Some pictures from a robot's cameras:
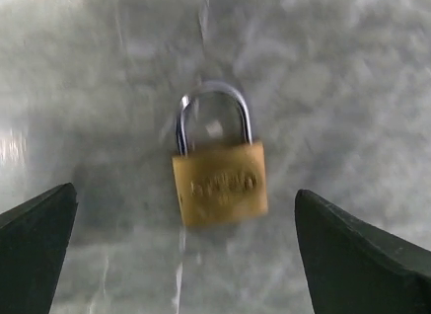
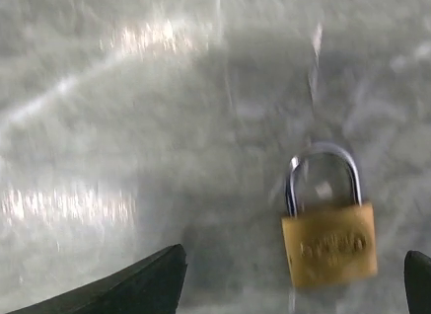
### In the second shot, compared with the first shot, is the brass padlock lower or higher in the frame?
Lower.

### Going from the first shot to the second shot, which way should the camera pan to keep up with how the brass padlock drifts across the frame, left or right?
Right.

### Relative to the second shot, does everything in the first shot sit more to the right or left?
Left.

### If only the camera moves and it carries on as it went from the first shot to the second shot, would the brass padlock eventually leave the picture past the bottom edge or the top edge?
The bottom edge.

